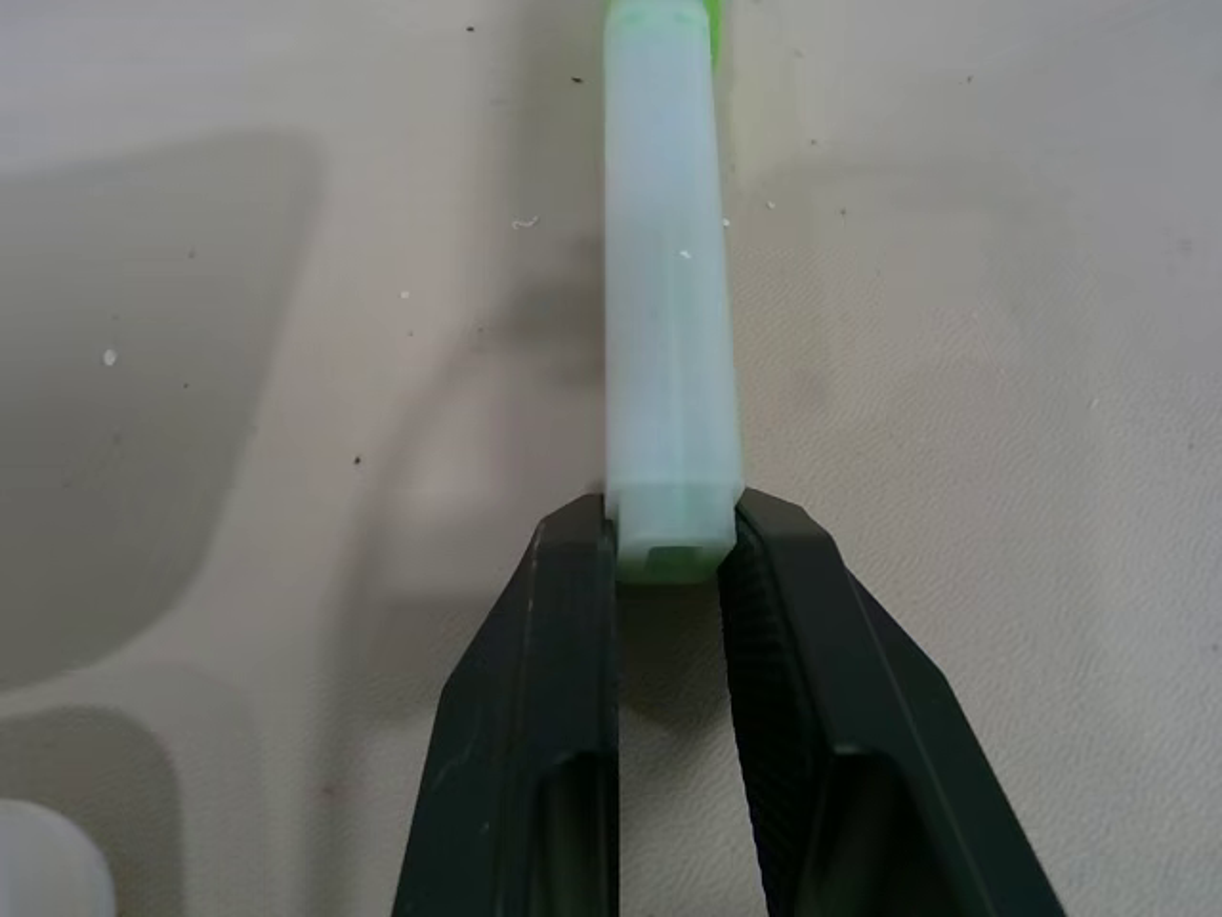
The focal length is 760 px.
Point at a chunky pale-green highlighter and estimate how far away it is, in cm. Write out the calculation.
Position in the image: (669, 308)
Edge pixels: (606, 292), (729, 291)
Apparent size = sqrt((729 - 606)^2 + (292 - 291)^2) = 123 px
Real size ≈ 1.5 cm
Distance = focal length * real size / apparent size = 760 * 1.5 / 123 = 9.3 cm
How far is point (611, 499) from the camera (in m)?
0.085
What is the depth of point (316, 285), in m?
0.121
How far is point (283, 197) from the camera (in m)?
0.129
